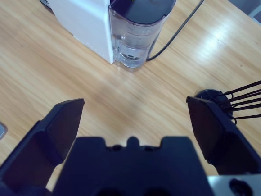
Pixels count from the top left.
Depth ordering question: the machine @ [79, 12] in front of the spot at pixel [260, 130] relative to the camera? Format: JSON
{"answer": true}
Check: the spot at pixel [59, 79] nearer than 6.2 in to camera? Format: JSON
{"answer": false}
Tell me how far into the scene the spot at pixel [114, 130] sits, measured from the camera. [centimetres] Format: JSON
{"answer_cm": 31.7}
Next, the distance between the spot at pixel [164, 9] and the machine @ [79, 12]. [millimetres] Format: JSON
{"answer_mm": 148}
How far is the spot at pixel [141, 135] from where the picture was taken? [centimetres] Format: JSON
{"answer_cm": 32.0}
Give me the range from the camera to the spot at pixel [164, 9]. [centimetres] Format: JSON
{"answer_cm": 20.0}
